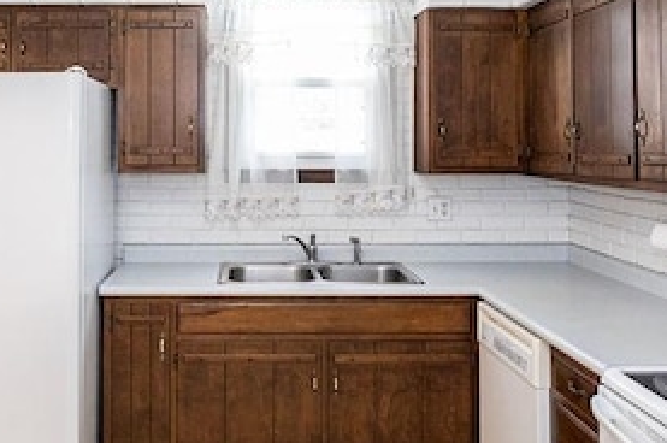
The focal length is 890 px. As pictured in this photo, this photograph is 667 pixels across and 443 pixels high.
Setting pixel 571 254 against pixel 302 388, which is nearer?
pixel 302 388

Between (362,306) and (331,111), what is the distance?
113 centimetres

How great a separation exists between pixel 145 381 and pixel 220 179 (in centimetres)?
112

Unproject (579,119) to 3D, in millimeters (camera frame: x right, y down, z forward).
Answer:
(962, -391, 3607)

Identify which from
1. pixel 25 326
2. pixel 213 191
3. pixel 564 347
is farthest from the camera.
pixel 213 191

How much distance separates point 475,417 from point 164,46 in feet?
7.16

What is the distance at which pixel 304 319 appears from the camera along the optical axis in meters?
3.76

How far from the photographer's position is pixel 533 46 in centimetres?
420

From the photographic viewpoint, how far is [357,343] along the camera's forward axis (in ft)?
12.4

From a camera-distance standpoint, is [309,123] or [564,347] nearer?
[564,347]

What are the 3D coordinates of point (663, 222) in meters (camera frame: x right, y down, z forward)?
(1.24, 0.01, 3.41)

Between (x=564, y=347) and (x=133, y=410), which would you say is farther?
(x=133, y=410)

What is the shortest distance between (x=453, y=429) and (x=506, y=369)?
597 mm

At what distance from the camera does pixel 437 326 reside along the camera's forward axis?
3.78m

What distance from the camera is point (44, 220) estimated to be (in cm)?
339

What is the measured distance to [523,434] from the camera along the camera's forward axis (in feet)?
10.0

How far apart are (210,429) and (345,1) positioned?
7.03 feet

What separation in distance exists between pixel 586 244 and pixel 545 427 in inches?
65.2

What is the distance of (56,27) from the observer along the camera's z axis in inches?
165

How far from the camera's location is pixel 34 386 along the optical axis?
3341 millimetres

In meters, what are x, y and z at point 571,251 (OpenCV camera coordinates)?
(1.19, 0.16, 4.50)

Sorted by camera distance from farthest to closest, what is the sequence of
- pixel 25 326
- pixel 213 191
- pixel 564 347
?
pixel 213 191 → pixel 25 326 → pixel 564 347

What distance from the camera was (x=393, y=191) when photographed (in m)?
4.49
